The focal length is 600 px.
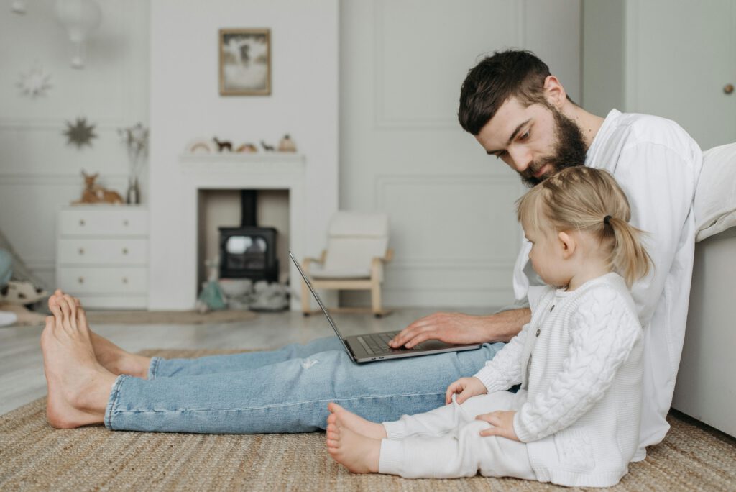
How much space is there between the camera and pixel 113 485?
0.99 metres

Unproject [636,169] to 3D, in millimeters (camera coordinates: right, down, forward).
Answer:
(498, -142, 1112)

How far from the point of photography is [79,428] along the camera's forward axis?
1.29m

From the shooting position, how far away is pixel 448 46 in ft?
16.2

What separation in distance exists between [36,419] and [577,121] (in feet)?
4.66

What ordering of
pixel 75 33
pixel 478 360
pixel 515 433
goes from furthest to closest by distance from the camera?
pixel 75 33 > pixel 478 360 > pixel 515 433

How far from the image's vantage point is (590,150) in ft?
4.34

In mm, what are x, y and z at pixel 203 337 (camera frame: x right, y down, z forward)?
(-823, 457, 2992)

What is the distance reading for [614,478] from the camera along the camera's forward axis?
0.97m

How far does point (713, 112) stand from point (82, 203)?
4.34 meters

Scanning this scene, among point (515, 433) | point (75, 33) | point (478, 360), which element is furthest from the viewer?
point (75, 33)

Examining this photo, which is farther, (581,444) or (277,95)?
(277,95)

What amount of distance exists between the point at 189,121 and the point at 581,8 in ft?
10.6

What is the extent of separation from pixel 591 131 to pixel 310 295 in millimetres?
3166

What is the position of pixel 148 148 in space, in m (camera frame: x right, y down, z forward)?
(-1.77, -0.79, 4.85)

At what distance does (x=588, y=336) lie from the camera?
3.04ft

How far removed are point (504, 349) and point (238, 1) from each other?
13.9ft

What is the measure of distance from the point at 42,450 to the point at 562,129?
1253 millimetres

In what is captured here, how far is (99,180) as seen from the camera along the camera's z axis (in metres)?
4.92

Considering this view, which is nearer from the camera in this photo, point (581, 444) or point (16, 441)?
point (581, 444)

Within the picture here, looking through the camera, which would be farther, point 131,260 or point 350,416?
point 131,260

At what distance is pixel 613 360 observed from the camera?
3.01 ft

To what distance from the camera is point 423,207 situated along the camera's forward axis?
494 centimetres
